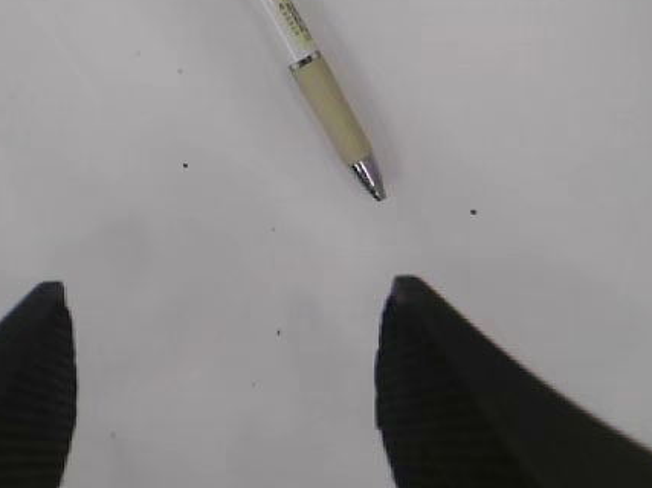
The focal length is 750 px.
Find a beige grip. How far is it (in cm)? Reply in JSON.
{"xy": [315, 80], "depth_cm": 24.7}
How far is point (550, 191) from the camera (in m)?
0.259
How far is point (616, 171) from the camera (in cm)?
25.8
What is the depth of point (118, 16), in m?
0.257
